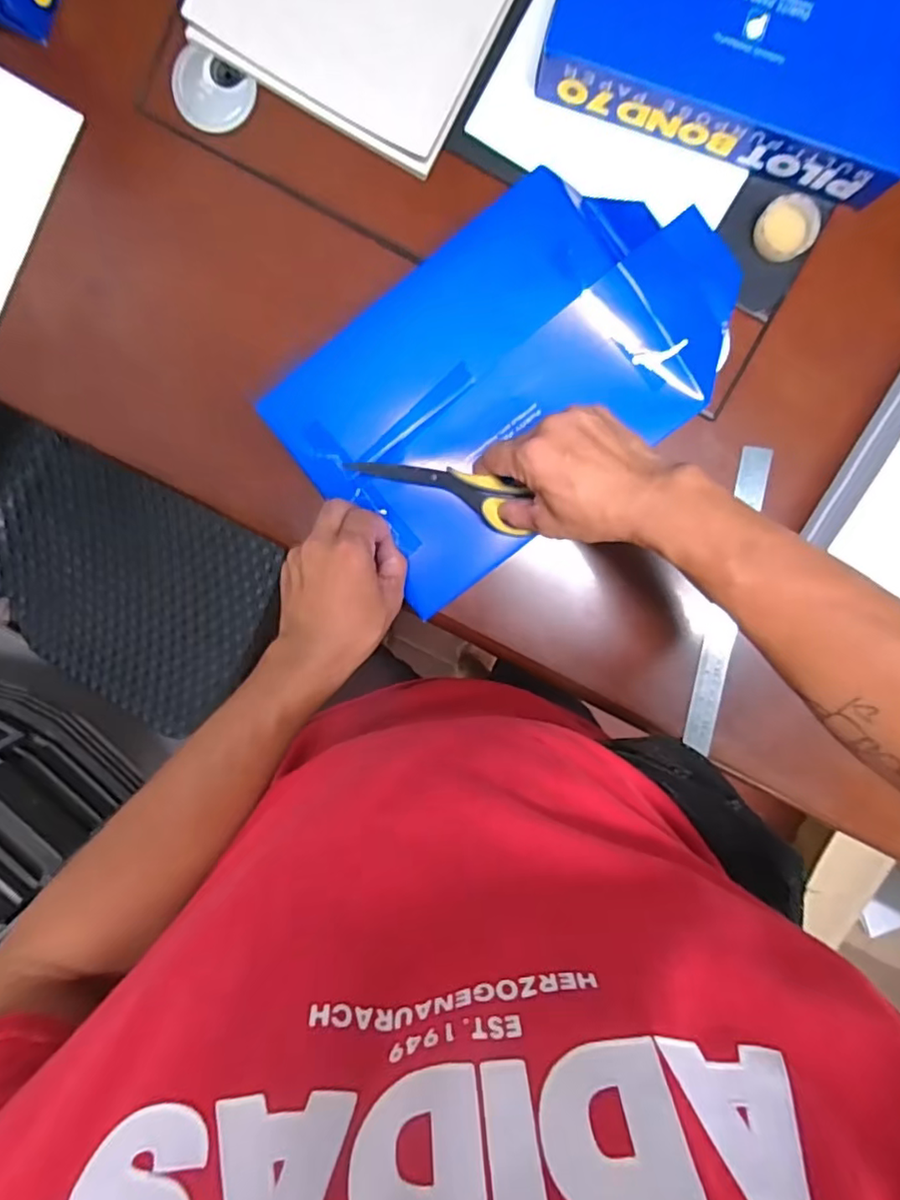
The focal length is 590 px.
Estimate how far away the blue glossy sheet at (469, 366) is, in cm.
46.0
